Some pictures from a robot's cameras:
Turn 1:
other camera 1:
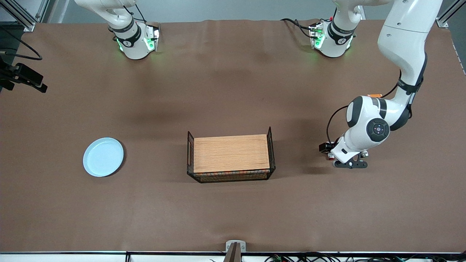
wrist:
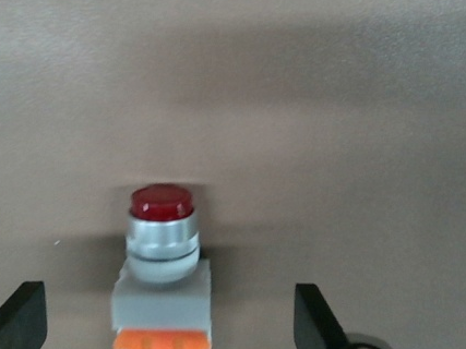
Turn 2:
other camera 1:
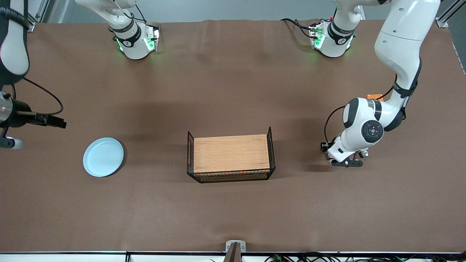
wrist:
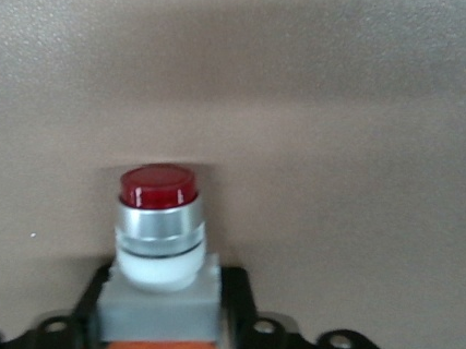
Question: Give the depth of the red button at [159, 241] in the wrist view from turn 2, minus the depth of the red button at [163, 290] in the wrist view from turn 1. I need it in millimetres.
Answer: -32mm

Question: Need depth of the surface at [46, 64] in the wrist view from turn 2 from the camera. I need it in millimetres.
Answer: about 129mm

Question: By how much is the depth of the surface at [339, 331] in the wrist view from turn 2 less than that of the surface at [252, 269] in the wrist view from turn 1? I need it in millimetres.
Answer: 72mm

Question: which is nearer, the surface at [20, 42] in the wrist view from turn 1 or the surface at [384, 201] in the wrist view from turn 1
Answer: the surface at [20, 42] in the wrist view from turn 1

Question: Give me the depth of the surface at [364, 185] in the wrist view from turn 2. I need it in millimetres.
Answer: about 152mm

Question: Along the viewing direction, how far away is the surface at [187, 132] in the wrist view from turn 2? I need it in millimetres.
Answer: about 140mm

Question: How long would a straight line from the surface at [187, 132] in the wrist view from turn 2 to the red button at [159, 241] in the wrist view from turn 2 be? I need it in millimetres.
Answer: about 37mm

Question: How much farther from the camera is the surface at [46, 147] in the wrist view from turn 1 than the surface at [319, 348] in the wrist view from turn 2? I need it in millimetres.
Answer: 49mm

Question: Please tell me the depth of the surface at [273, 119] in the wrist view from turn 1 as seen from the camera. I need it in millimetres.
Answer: about 170mm

